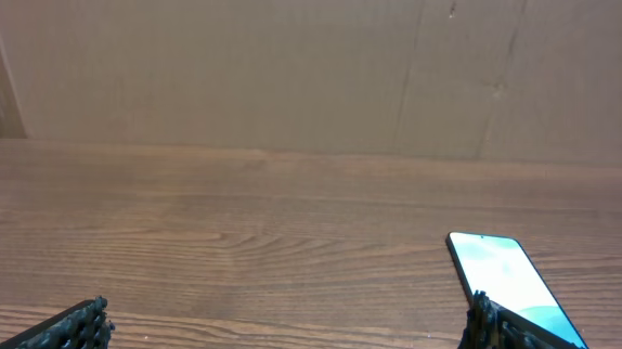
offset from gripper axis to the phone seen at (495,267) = right: 9in, down: 6in
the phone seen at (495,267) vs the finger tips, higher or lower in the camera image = higher
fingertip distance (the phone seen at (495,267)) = 14in
